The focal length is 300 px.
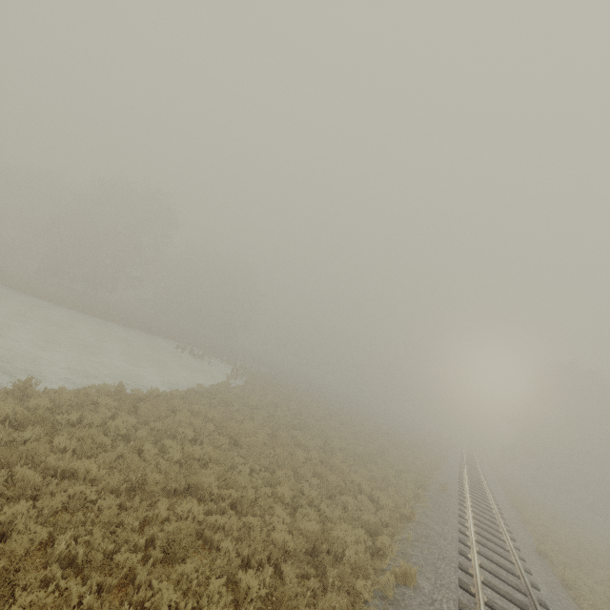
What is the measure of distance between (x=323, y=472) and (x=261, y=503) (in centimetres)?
466

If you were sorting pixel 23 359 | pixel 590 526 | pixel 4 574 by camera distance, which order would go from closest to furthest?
pixel 4 574, pixel 23 359, pixel 590 526

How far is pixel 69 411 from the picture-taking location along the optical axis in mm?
9328

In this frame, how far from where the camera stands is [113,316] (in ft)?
110

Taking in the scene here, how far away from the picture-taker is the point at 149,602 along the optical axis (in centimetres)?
466

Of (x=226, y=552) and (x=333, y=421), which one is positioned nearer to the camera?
(x=226, y=552)

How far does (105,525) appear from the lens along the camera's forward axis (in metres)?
5.74

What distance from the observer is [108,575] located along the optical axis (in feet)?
16.0

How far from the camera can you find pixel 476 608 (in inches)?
298

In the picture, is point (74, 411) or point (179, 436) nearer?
point (74, 411)

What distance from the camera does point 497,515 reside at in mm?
17219

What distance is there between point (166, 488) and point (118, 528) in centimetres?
208

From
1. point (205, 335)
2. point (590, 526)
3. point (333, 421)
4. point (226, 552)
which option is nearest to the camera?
point (226, 552)

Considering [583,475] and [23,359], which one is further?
[583,475]

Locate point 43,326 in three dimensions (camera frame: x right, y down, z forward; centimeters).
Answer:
(-1785, 146, 2081)

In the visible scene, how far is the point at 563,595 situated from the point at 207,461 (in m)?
13.6

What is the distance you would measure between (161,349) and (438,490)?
26.7 meters
